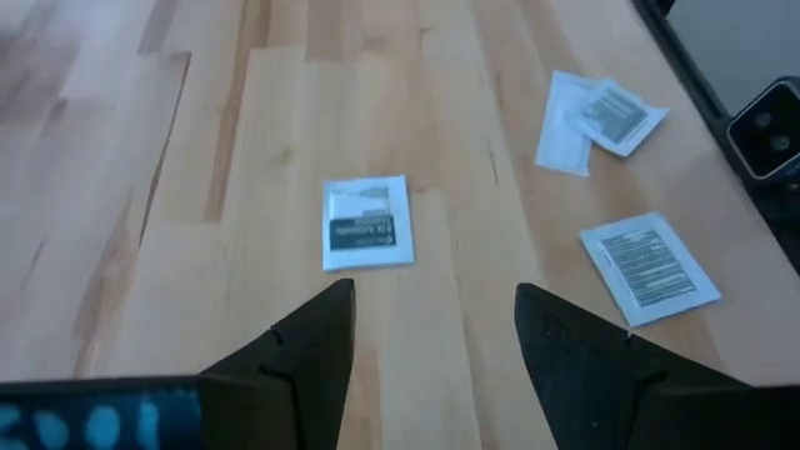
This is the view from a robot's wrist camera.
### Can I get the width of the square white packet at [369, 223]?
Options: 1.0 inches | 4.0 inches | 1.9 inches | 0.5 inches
1.9 inches

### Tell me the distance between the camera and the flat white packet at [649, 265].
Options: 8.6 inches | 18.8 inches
8.6 inches

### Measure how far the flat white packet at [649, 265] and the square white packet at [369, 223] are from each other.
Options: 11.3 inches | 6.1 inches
6.1 inches

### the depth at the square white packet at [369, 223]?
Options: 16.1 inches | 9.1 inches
9.1 inches

